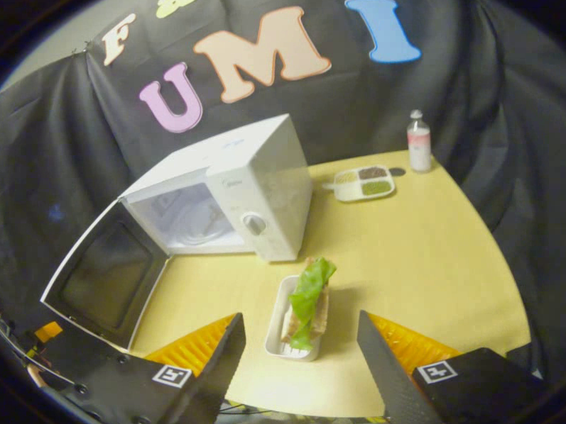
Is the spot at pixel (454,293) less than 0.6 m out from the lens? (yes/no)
Yes.
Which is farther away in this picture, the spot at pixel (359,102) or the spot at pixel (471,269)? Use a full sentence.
Between the spot at pixel (359,102) and the spot at pixel (471,269), the greater distance from the camera belongs to the spot at pixel (359,102).
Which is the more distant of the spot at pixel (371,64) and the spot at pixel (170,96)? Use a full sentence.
Between the spot at pixel (170,96) and the spot at pixel (371,64), the one that lies farther from the camera is the spot at pixel (170,96).
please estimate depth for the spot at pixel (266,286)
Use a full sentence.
Seen from the camera, the spot at pixel (266,286) lies at a depth of 0.41 m.
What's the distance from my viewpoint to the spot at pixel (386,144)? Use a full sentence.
Judging by eye, the spot at pixel (386,144) is 0.66 m from the camera.
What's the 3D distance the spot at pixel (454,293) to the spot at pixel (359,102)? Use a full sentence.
The segment joining the spot at pixel (454,293) and the spot at pixel (359,102) has a length of 0.62 m.
